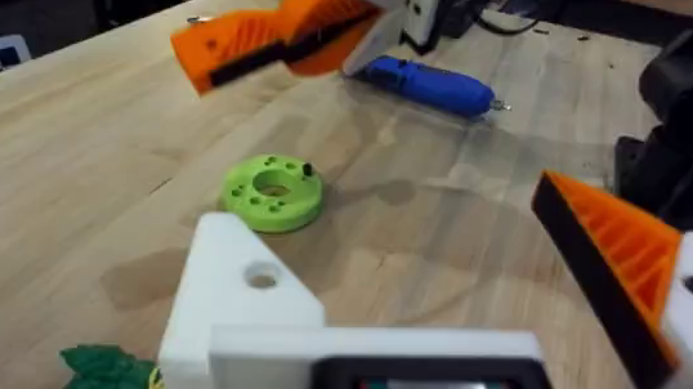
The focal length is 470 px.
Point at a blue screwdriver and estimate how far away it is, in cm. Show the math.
Position in the image: (428, 84)
Edges: (422, 104), (434, 67)
Size in the image = √((434 - 422)² + (104 - 67)²) = 39 px
Actual size ≈ 4.6 cm
Depth = focal length · actual size / size in the image = 470 · 4.6 / 39 = 55.4 cm
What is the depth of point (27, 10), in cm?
317.5
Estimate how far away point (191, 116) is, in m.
0.53
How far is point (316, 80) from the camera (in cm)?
62.2
